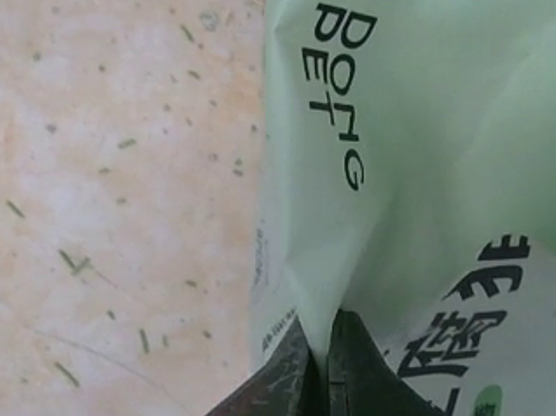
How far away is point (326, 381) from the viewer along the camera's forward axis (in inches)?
4.14

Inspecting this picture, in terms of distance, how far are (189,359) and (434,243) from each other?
231 millimetres

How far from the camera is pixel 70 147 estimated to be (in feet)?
1.100

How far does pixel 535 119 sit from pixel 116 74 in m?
0.253

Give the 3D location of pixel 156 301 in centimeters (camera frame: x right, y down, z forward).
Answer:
(-5.8, 4.5, 33.8)

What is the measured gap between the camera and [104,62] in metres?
0.331

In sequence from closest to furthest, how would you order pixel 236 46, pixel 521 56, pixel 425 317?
pixel 521 56
pixel 425 317
pixel 236 46

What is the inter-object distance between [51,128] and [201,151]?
0.234ft

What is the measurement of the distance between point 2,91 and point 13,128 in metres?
0.018

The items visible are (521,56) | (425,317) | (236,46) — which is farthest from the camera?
(236,46)

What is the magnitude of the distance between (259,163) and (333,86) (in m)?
0.207

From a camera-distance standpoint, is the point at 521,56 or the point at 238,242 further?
the point at 238,242

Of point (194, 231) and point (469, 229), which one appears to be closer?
point (469, 229)

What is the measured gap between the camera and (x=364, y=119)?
123 mm

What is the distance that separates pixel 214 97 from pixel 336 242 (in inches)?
8.54

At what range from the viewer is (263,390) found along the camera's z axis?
0.321 ft

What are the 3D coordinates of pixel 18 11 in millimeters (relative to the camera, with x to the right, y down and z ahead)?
(-119, -91, 332)

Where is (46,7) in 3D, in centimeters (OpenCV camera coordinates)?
(-10.6, -9.2, 33.1)

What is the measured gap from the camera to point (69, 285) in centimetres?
34.1

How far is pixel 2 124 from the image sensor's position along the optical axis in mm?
337

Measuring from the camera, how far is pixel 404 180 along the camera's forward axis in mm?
126

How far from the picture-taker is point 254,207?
1.085 ft

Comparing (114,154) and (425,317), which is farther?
(114,154)
